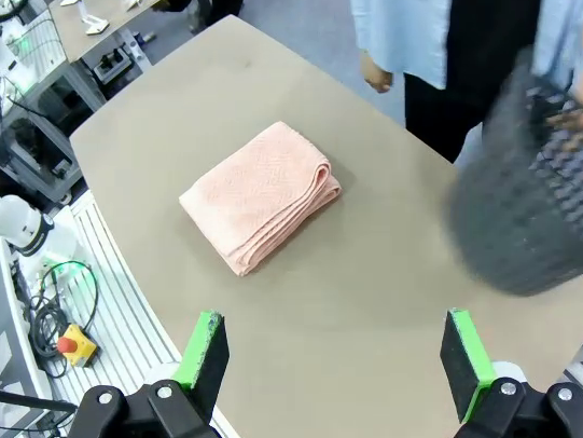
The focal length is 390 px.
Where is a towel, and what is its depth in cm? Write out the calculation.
Position in the image: (248, 204)
Endpoints: (208, 239), (315, 147)
Span in the image = √((315 - 208)² + (239 - 147)²) = 141 px
Real span ≈ 24.7 cm
Depth = focal length × real span / span in the image = 390 × 24.7 / 141 = 68.3 cm
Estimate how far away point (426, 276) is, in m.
0.61
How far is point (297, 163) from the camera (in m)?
0.68
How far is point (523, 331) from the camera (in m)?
0.55
